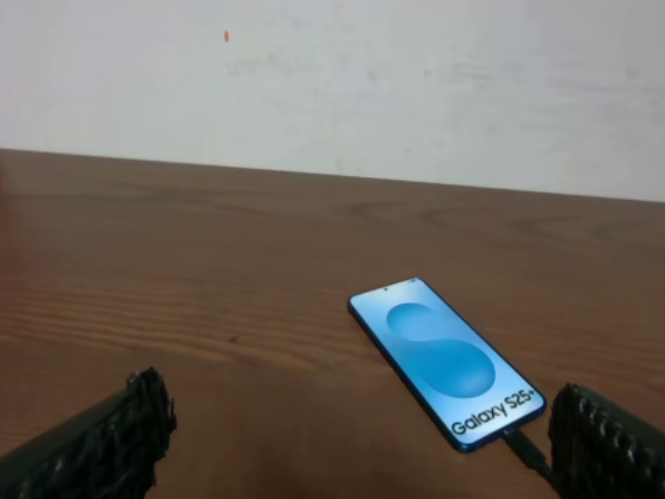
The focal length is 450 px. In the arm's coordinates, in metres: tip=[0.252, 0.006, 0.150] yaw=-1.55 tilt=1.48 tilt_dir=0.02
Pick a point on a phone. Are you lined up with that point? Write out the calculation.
Phone: pixel (475, 395)
Where the gripper would land if it went straight down: below the image
Gap right in the image ≈ 0.086 m
Gap up in the image ≈ 0.141 m
Image right, in the arm's axes = (cos(yaw), sin(yaw)) = (cos(-1.55), sin(-1.55)) = (0.021, -1.000)
Image up, in the arm's axes = (-sin(yaw), cos(yaw)) = (1.000, 0.021)
Move = gap right × image right + gap up × image up = 0.086 × (0.021, -1.000) + 0.141 × (1.000, 0.021) = (0.143, -0.083) m
Target = tip + move = (0.252, 0.006) + (0.143, -0.083) = (0.395, -0.077) m
Distance to move = √(0.143² + (-0.083)²) = 0.165 m
Lined up (within 0.02 m)? 0.165 ≥ 0.02, so no
